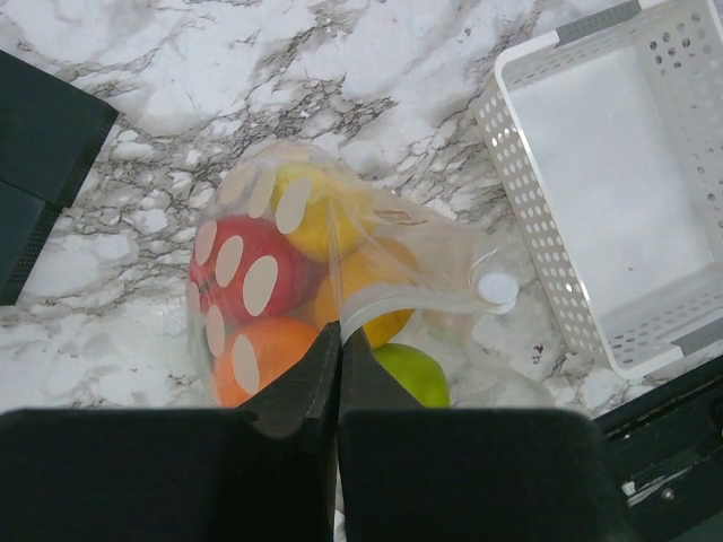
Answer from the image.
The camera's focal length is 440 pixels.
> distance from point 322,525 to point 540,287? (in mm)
422
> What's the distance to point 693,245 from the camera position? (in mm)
465
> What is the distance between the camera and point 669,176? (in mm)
461
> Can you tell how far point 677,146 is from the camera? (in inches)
18.0
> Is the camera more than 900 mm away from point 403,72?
No
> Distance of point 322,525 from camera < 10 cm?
Yes
